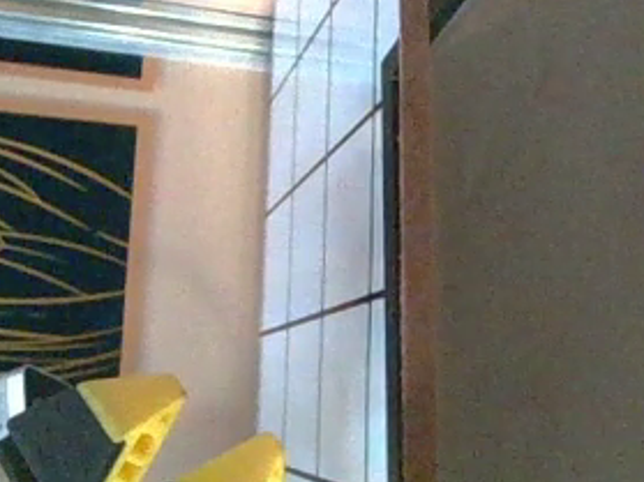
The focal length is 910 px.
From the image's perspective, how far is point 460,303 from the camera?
35.2cm

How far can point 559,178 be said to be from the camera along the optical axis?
281 millimetres

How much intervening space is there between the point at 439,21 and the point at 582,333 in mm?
178

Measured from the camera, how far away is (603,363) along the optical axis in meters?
0.247

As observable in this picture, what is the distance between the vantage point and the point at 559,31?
0.288 metres

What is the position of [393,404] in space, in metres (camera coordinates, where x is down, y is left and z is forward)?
(0.076, -0.034, 0.420)

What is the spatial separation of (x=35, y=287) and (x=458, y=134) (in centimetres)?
53.6

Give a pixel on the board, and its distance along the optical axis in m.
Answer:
(414,157), 0.077 m

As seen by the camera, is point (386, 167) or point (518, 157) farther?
point (386, 167)

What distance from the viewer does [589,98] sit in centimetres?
26.7

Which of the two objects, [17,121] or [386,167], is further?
[17,121]

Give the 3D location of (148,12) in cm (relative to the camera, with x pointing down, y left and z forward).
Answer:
(-20.6, 15.4, 84.0)

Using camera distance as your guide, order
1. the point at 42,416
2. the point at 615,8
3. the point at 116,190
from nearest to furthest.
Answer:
the point at 615,8
the point at 42,416
the point at 116,190

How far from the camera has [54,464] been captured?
0.363 meters

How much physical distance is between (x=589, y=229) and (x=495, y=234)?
0.215ft

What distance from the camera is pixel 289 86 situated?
2.348ft

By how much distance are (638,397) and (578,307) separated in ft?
0.132

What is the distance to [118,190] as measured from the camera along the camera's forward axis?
83.5 cm
